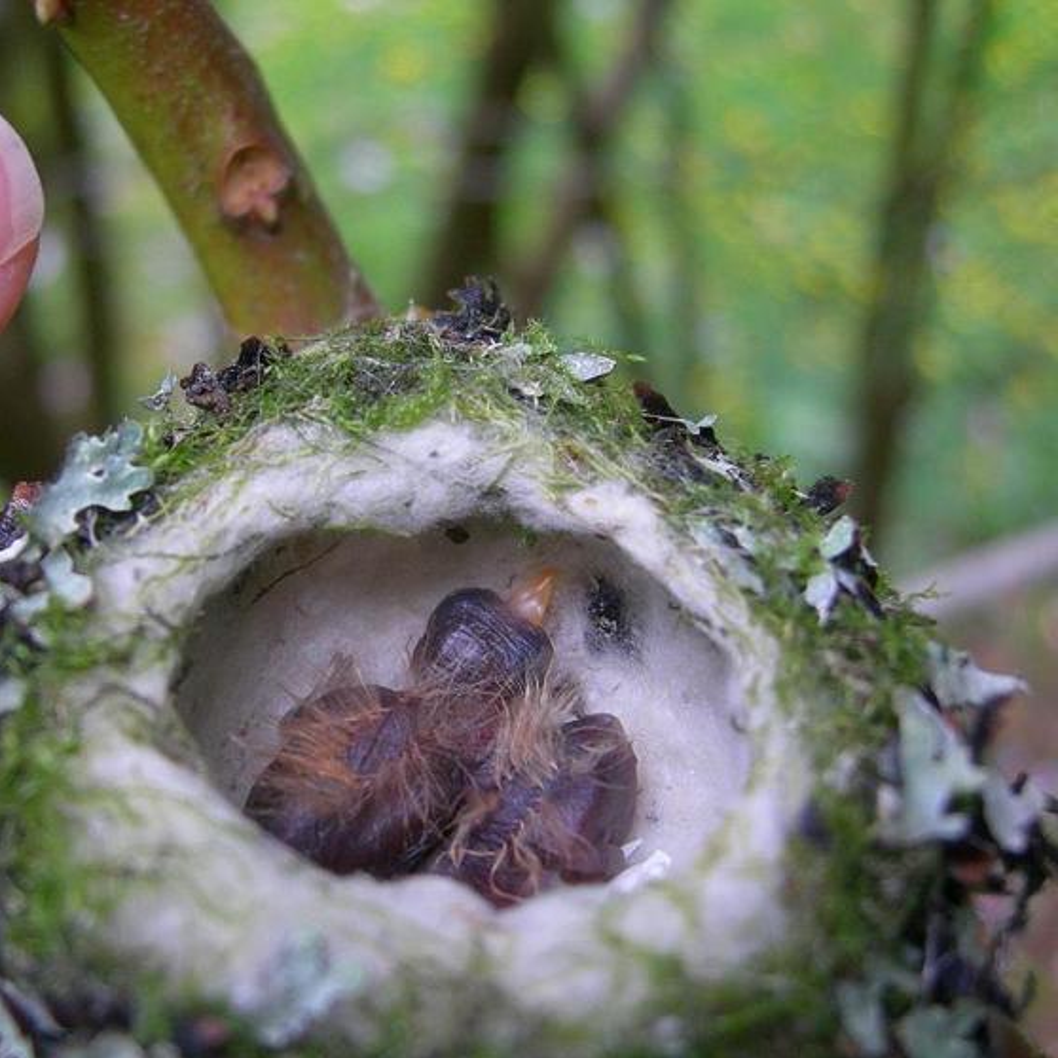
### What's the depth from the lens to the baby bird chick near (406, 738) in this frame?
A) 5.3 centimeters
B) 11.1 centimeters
B)

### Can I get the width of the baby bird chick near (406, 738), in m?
0.009 meters.

